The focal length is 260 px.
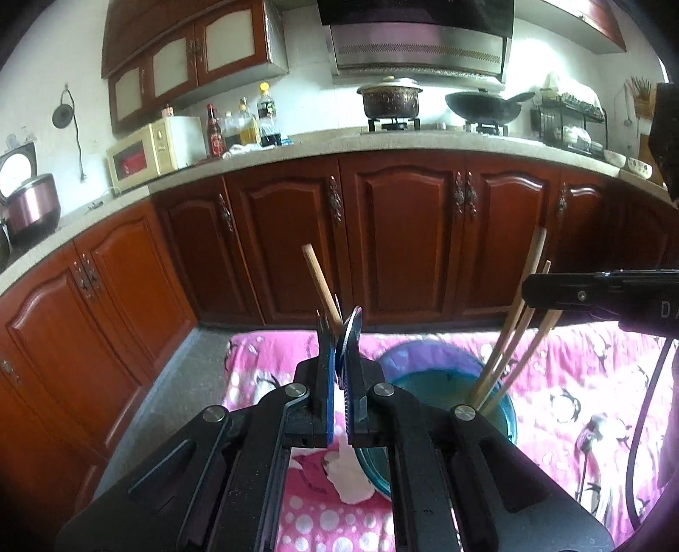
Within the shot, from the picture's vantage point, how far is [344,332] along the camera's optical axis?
4.68 inches

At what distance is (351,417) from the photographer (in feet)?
0.240

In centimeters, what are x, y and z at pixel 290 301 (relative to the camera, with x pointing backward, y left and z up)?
(-106.3, 18.8, -9.9)

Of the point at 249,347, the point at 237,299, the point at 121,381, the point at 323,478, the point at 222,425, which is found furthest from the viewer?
the point at 237,299

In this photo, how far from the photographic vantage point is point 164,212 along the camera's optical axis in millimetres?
904

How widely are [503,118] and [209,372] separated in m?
1.619

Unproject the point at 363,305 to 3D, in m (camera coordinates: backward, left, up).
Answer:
(-1.026, -0.108, -0.108)

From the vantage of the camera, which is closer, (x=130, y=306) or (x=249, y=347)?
(x=249, y=347)

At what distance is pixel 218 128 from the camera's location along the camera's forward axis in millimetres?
981

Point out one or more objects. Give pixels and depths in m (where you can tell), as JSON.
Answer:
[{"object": "stone counter", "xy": [382, 142], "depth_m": 0.685}, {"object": "microwave", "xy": [157, 146], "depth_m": 0.921}, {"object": "metal spoon", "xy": [353, 329]}, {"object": "teal cup", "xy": [429, 382], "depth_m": 0.195}, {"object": "pink penguin cloth", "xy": [586, 382]}]

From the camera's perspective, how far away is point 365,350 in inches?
12.03

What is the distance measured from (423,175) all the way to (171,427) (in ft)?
4.231

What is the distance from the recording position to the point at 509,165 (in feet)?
2.161

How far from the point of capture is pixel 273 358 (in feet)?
1.041

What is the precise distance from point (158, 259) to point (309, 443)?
1.160 meters

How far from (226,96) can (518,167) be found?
1.449m

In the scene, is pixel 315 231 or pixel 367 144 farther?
pixel 315 231

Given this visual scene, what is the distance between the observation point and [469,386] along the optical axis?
0.178 metres
